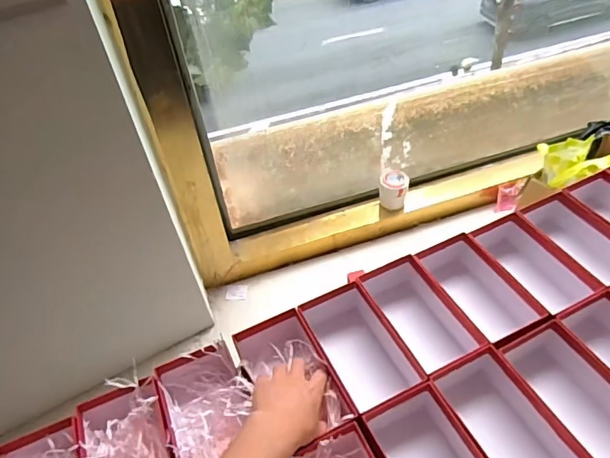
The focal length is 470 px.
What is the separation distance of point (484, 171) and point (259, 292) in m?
0.965

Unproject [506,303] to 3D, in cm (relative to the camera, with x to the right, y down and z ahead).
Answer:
(27.6, 10.2, 64.3)

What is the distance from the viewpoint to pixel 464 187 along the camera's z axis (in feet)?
5.994

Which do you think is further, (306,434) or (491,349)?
(491,349)

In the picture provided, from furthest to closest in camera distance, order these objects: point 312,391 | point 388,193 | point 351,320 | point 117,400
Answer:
point 388,193
point 351,320
point 117,400
point 312,391

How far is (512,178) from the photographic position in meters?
1.740

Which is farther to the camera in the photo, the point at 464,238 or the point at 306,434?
the point at 464,238

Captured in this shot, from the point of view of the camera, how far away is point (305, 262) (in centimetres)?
172.4

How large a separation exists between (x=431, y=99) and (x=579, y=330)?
1.646m

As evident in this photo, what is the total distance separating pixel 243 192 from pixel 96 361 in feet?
2.506

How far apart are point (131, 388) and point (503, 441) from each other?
0.422 metres

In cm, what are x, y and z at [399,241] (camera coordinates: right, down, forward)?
(34.1, 4.3, 170.3)

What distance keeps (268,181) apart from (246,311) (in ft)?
1.671

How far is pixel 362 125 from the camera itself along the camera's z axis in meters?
2.028

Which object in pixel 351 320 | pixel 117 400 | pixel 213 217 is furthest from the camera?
pixel 213 217

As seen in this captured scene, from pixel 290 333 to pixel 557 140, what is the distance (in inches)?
53.58

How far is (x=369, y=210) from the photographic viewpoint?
1.727 metres

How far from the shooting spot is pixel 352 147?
1975mm

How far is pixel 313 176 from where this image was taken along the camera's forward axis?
1794mm

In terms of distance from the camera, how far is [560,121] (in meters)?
1.914

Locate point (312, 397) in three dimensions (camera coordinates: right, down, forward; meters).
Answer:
(0.008, 0.175, 0.490)

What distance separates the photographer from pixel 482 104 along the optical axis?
2.030 m
